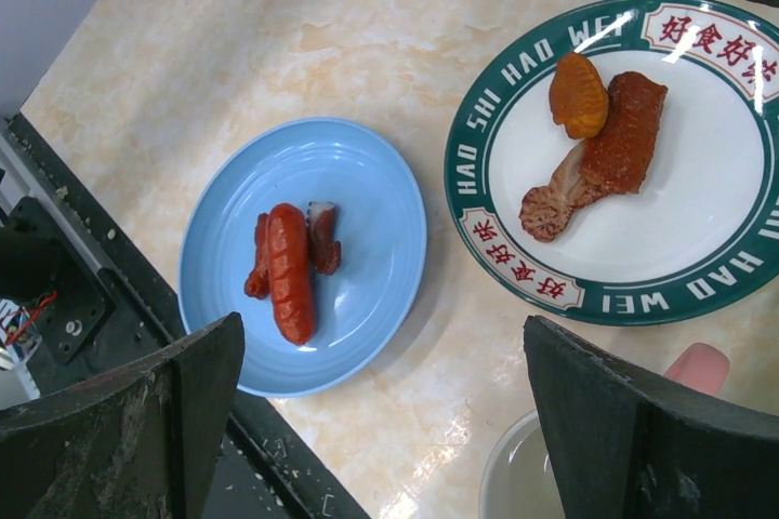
As seen in the frame, should the blue plate at pixel [319, 159] be carried up or down to reach the green-rimmed plate at pixel [667, 251]? -> Down
Which way along the image's horizontal axis does the blue plate at pixel [319, 159] need to go to meet the green-rimmed plate at pixel [667, 251]? Reply with left or right. -> Right
